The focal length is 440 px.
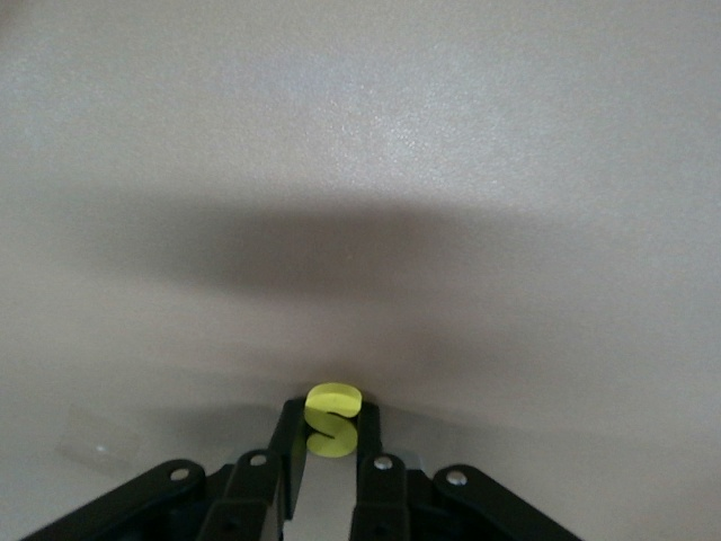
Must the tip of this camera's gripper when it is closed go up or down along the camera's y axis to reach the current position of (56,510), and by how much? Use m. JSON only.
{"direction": "down", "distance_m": 0.034}

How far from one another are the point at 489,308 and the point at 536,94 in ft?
0.23

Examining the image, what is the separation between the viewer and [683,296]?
145 millimetres

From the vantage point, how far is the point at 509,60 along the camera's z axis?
0.14 meters

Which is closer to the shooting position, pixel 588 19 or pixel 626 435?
pixel 588 19

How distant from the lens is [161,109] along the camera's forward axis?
5.60 inches

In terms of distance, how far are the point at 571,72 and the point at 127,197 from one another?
151mm

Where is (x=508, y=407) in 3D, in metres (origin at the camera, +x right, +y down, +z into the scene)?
(0.052, 0.048, 0.155)

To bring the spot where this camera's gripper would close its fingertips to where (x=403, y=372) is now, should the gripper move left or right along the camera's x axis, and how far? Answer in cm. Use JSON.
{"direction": "right", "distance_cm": 2.5}

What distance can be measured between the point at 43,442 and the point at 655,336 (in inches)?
8.96

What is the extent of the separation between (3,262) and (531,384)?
0.630 ft

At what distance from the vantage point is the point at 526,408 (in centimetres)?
15.5

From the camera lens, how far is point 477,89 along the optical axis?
13.7cm

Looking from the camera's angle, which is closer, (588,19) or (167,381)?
(588,19)

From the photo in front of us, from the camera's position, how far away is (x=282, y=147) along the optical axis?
0.468ft

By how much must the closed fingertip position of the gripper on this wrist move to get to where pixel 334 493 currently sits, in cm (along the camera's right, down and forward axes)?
(0.0, 2.4, 0.0)

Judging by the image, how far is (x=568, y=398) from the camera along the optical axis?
0.15 metres

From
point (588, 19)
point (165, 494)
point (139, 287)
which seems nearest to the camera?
point (165, 494)

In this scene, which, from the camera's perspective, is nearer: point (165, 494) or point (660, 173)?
point (165, 494)

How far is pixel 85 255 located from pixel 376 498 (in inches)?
5.02

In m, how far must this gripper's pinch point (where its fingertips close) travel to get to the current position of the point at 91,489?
0.10

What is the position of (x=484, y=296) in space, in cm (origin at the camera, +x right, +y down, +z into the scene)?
(4.1, 0.8, 14.8)

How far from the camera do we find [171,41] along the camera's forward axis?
5.45 inches

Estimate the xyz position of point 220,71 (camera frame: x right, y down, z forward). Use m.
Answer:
(-0.046, -0.065, 0.139)

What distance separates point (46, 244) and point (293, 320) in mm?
91

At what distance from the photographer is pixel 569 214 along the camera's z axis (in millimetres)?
142

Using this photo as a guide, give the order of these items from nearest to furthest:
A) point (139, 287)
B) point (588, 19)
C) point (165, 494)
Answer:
1. point (165, 494)
2. point (588, 19)
3. point (139, 287)
